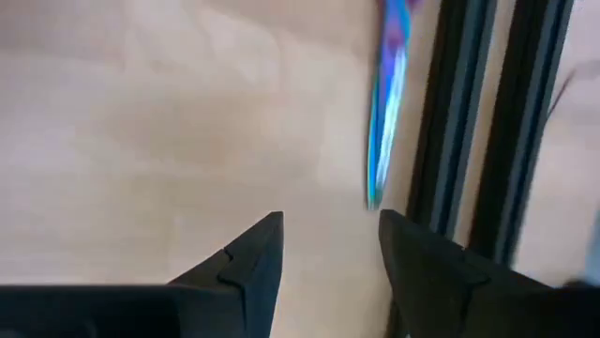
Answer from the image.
**Tell me by how much pixel (x=549, y=155) is farther from the camera than pixel (x=184, y=43). Answer in centimetres.**
about 8 centimeters

**Could you check which is nearer to the camera, pixel (x=240, y=85) or the purple scissors at (x=384, y=122)?**
pixel (x=240, y=85)

**how far away is the purple scissors at (x=384, y=122) from pixel (x=549, y=155)
Answer in centimetres.**
about 14 centimeters

**How far from the camera would you say pixel (x=430, y=279) is, in centimetres?**
about 7 centimeters

**What's the distance to pixel (x=379, y=184) from the camera position, in centimetres?**
about 18 centimeters

**Can you estimate how far pixel (x=184, y=43) is from pixel (x=57, y=73), in centimetres?**
about 5 centimeters

**Say the depth of pixel (x=57, y=73). Answer in centimetres.**
about 12 centimeters

**Give me the depth of pixel (x=51, y=169). Answer in centimetres.**
about 13 centimeters

